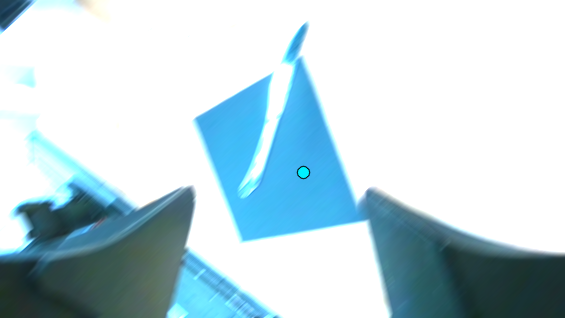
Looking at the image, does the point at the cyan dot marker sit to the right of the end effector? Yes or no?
yes

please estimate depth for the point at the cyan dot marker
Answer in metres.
0.347 m

